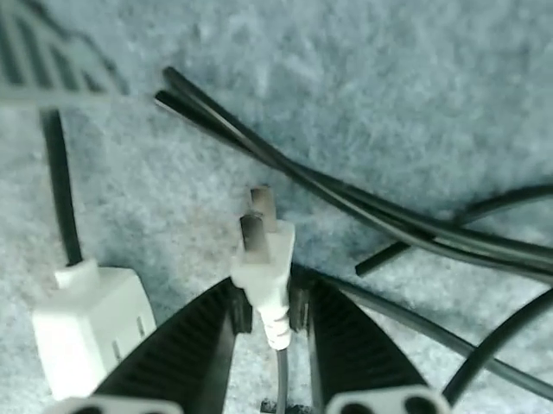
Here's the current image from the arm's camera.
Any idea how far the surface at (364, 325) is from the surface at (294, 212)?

About 0.034 meters.

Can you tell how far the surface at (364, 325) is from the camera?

Roughly 0.099 meters.

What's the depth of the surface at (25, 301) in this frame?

0.139 meters, roughly.

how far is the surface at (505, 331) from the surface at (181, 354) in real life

Roughly 0.081 meters in a straight line.

